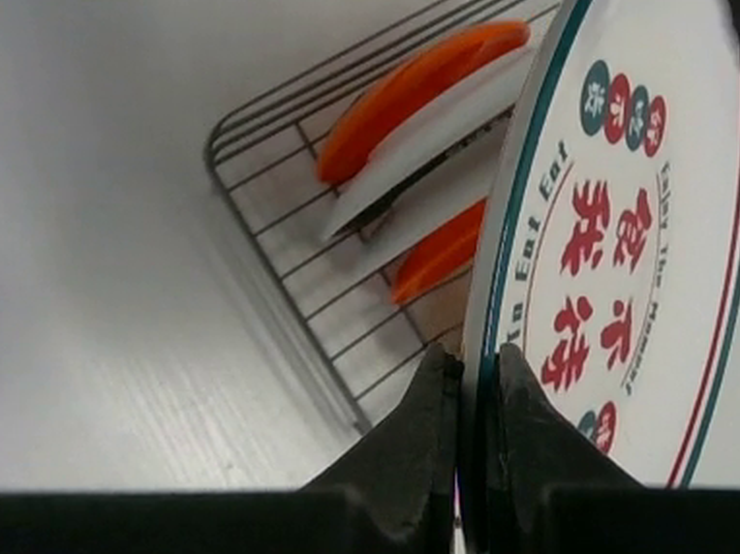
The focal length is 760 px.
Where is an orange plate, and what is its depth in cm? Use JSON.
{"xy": [465, 51], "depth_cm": 40.4}
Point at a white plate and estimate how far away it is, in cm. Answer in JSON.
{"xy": [489, 90], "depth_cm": 35.9}
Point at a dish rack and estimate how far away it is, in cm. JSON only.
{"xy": [355, 345], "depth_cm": 49.9}
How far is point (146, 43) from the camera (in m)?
0.437
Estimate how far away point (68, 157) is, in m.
0.416
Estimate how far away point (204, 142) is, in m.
0.454
